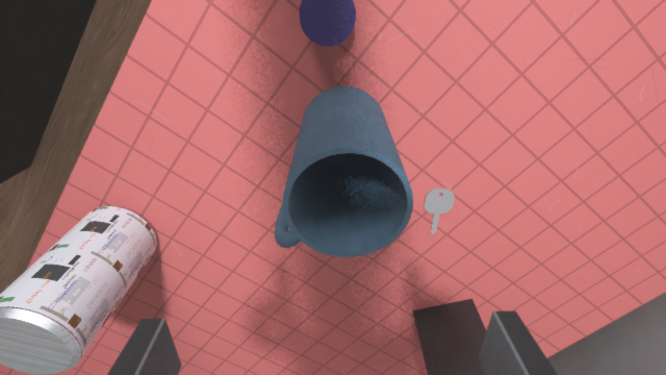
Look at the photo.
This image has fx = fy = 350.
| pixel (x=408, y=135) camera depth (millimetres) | 280 |
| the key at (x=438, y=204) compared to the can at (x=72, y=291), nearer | can |
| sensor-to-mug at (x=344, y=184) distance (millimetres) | 259 |
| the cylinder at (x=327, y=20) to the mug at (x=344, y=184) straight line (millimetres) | 112 |
